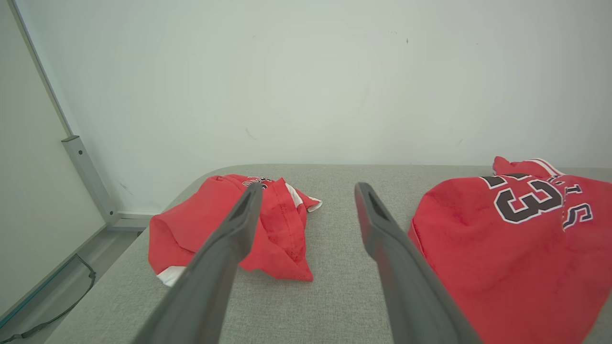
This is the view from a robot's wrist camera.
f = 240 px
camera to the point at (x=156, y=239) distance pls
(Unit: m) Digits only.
0.253
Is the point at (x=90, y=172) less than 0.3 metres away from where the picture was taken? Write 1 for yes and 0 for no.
0
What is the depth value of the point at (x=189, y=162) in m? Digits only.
0.693
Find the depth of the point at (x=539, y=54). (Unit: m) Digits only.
0.505
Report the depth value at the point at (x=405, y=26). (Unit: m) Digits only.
0.506
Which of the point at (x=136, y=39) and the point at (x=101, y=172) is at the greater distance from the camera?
point at (x=101, y=172)
